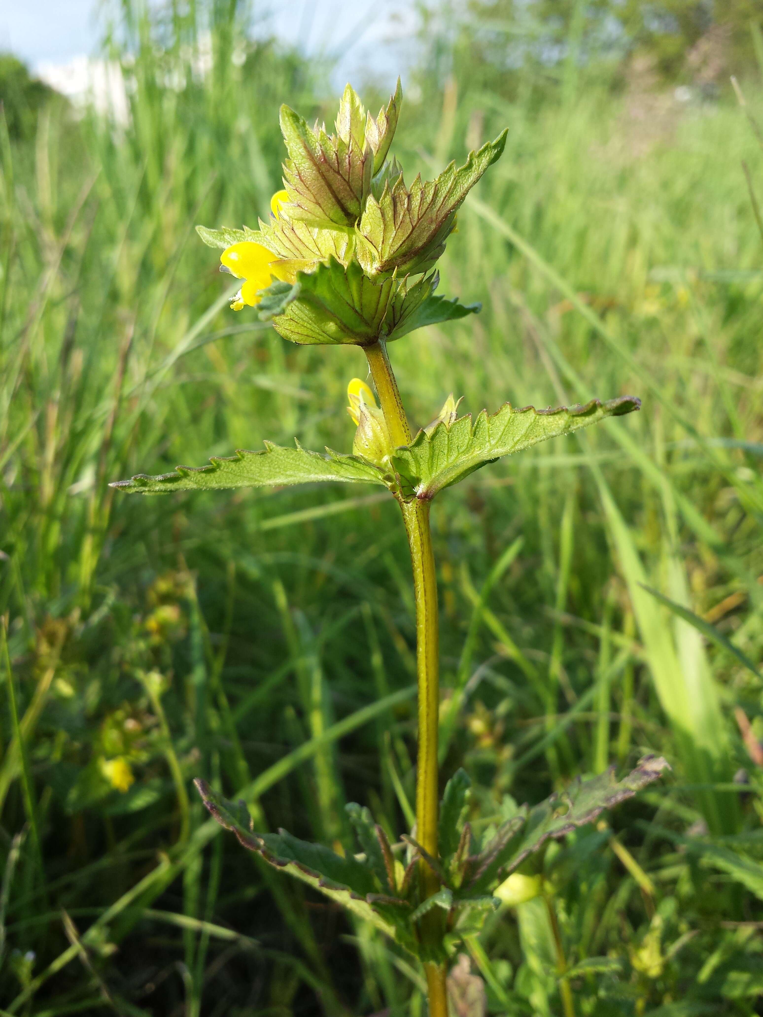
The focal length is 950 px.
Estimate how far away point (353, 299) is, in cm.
11.0
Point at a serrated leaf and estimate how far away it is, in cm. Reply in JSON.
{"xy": [257, 471], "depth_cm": 11.2}
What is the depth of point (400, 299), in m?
0.116
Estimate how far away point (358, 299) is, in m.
0.110
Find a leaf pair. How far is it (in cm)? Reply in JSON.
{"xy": [405, 464], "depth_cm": 11.2}
